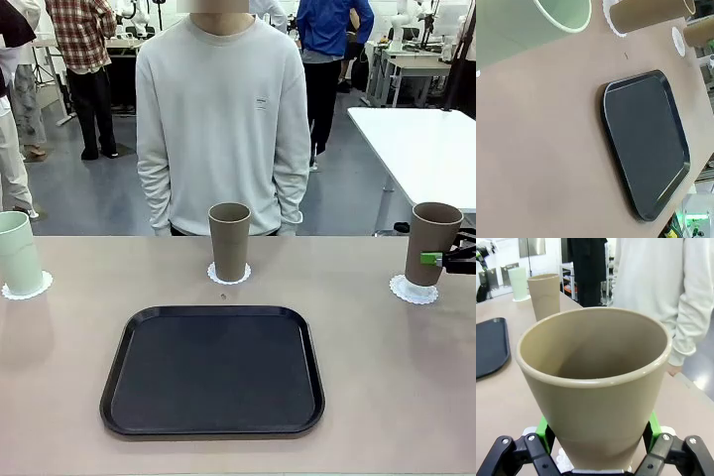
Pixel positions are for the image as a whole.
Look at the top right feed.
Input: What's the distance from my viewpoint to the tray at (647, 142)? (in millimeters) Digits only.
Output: 700
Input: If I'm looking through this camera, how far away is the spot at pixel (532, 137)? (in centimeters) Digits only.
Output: 44.1
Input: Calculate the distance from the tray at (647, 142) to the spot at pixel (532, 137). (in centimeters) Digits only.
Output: 31.8
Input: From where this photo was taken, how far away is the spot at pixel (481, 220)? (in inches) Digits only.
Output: 13.5
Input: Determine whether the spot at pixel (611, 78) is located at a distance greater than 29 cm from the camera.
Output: Yes
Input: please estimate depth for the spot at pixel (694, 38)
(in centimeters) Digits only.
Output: 108.6
